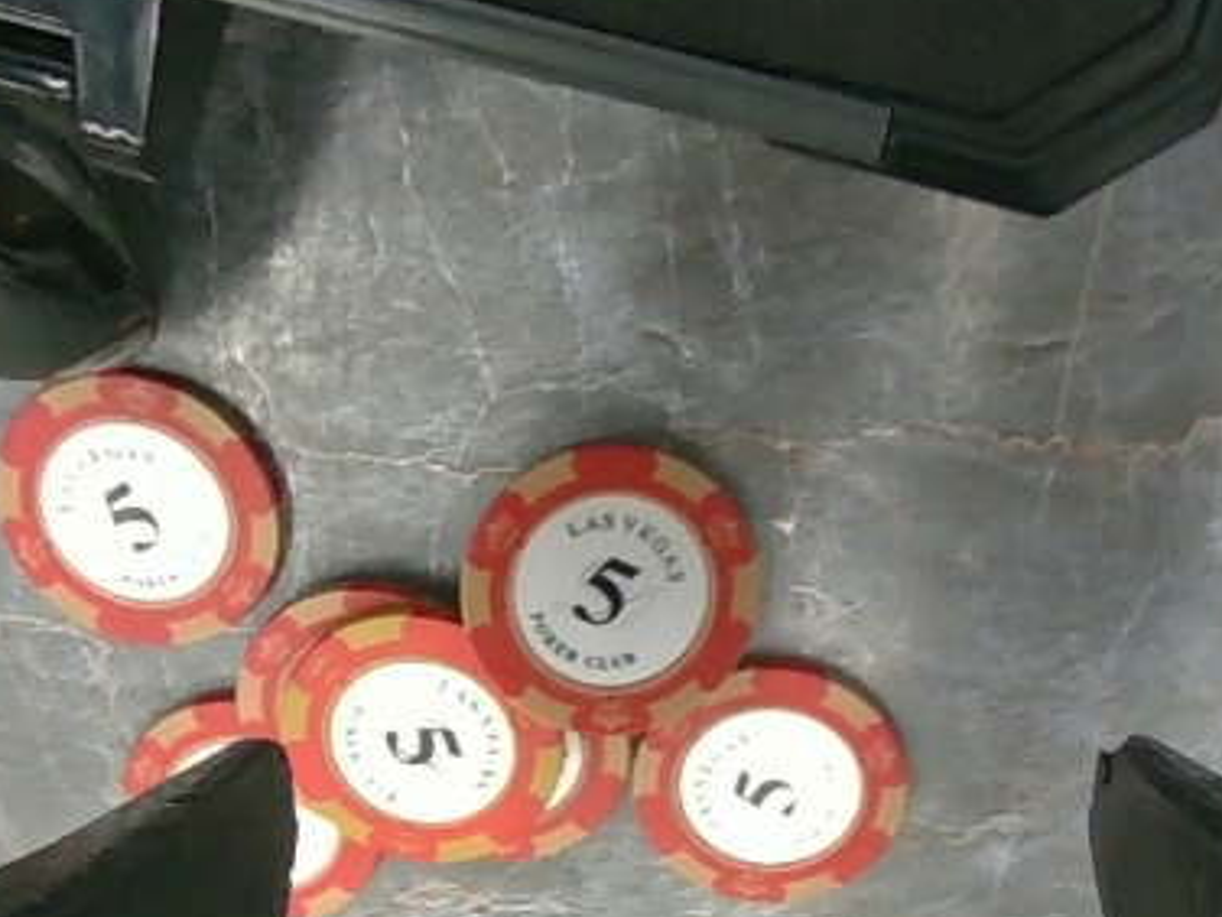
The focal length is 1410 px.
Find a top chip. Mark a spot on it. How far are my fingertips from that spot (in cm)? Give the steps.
Where the fingertips would meet: pixel (689, 765), depth: about 15.0 cm
Top chip: pixel (612, 567), depth: about 18.7 cm
Forward = object depth - fingertip depth = 18.7 - 15.0 = 3.7 cm
Right of the fingertips: about -1.1 cm
Down from the fingertips: about -2.2 cm
Total distance = sqrt(forward^2 + right^2 + down^2) = sqrt(3.7^2 + (-1.1)^2 + (-2.2)^2) = 4.4 cm
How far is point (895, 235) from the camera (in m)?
0.174
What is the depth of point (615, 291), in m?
0.179
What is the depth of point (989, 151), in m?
0.119
